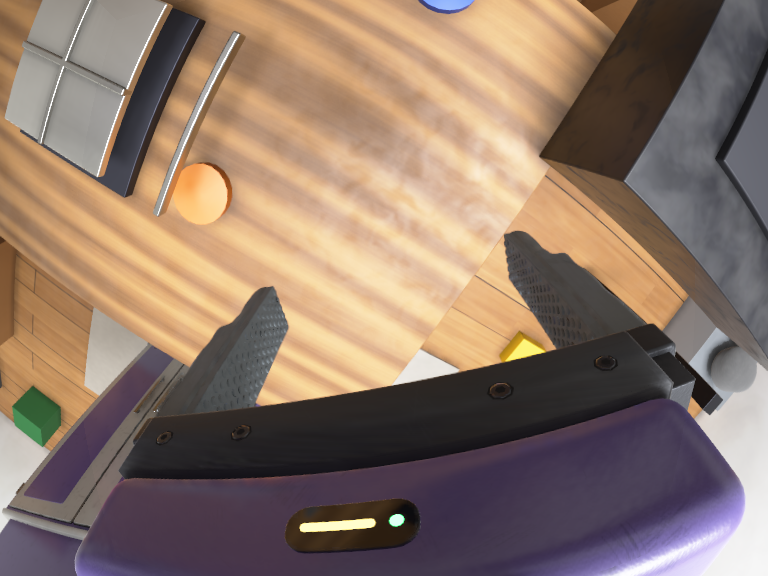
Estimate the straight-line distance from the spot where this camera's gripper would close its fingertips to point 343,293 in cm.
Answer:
26.8

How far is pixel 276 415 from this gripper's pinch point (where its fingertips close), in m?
0.117

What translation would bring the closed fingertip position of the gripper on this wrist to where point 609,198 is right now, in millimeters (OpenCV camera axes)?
(201, -78, 127)

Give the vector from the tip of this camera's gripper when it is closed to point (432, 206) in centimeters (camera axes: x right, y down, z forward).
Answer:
(4.7, -8.3, 22.2)

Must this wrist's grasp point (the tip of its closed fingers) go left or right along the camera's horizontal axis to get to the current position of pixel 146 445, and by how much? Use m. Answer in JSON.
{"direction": "left", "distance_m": 0.056}

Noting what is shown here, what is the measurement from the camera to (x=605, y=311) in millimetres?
96

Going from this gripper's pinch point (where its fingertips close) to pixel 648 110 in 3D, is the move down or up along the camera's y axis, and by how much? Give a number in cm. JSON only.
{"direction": "up", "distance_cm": 12.8}

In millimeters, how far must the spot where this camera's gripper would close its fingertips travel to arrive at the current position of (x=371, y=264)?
251

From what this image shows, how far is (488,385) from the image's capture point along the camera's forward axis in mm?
69

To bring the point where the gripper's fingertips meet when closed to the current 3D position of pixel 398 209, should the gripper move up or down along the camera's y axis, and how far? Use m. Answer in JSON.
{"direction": "up", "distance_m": 0.080}

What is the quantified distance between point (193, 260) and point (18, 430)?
104.81 inches

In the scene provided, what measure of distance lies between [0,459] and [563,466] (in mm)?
2937

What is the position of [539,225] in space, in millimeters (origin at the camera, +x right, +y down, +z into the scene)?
(492, -198, 1177)

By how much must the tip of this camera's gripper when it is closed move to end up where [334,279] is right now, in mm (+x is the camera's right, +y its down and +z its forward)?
(-59, -7, 257)

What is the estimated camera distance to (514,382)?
0.067 metres

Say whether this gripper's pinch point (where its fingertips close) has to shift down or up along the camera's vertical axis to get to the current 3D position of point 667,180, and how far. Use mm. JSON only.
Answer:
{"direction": "up", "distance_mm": 74}

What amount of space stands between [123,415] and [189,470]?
81.4cm

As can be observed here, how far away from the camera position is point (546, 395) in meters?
0.062

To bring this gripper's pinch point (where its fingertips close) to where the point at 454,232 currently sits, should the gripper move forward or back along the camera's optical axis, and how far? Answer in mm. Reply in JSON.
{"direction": "forward", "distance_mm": 233}

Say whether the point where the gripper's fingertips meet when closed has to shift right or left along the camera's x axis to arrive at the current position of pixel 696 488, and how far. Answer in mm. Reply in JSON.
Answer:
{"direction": "right", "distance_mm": 36}
